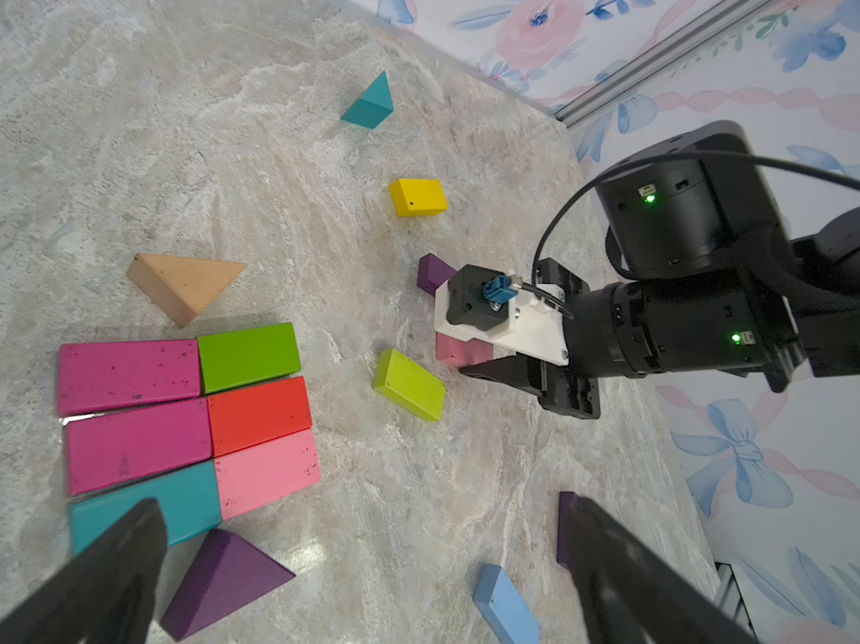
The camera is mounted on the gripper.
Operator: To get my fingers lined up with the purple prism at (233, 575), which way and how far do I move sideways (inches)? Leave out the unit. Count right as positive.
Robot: -2.4
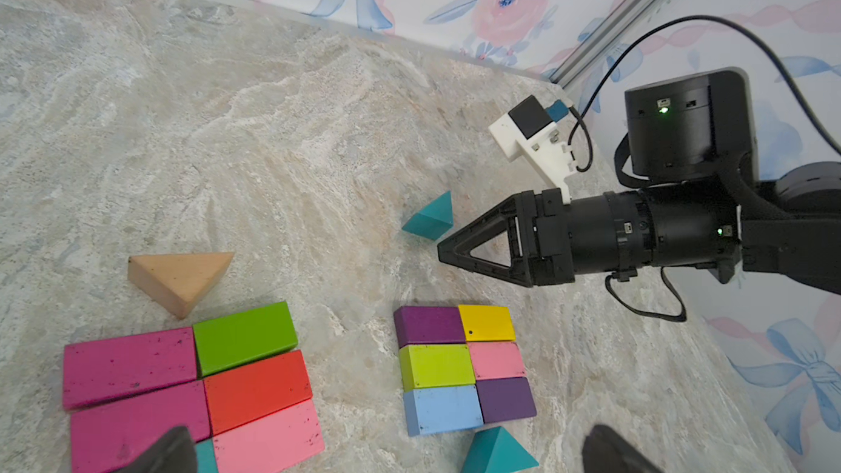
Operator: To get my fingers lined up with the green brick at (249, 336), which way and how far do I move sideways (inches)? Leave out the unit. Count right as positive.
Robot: -3.5
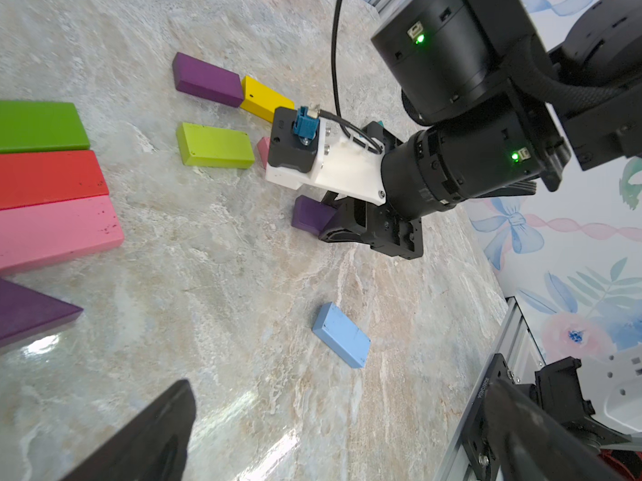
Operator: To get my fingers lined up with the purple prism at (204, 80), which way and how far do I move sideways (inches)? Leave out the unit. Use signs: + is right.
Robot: -4.9
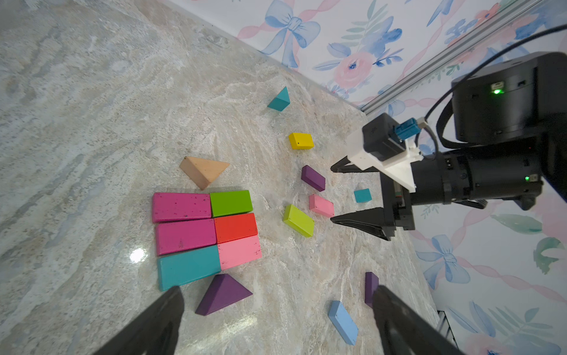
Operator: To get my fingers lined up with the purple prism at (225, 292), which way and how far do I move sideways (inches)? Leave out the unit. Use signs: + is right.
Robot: -2.2
